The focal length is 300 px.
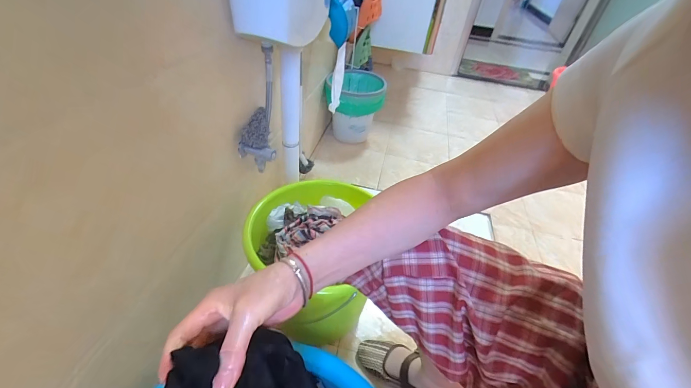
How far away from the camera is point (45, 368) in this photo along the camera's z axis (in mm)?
361

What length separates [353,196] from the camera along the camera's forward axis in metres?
0.740

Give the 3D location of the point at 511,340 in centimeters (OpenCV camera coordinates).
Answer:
(21.5, 19.0, 38.5)

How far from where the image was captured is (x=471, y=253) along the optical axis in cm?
40.1

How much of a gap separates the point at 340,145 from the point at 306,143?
15.8 cm

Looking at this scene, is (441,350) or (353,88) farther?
(353,88)

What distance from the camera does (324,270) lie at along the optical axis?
314mm

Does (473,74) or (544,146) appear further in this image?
(473,74)

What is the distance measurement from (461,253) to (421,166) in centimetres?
97.3

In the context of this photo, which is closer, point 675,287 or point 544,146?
point 675,287

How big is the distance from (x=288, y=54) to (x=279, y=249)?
17.18 inches

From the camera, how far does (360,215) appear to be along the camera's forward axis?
34.0 centimetres

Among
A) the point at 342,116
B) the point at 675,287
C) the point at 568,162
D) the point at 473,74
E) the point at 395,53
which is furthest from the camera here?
the point at 473,74

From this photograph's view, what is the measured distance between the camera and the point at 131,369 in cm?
49.7

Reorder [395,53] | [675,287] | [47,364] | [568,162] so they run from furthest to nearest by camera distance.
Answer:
[395,53], [47,364], [568,162], [675,287]

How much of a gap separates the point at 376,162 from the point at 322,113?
330 millimetres

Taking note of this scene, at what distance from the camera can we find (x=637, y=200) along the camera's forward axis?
0.631ft

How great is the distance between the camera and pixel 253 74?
2.058 feet

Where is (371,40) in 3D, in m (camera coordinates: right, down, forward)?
(0.124, -0.731, 1.413)

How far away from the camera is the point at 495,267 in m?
0.399

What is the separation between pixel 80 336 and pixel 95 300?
0.047 meters

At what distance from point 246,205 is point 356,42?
913 mm

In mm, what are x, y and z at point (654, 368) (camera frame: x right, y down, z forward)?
(187, 105, 179)
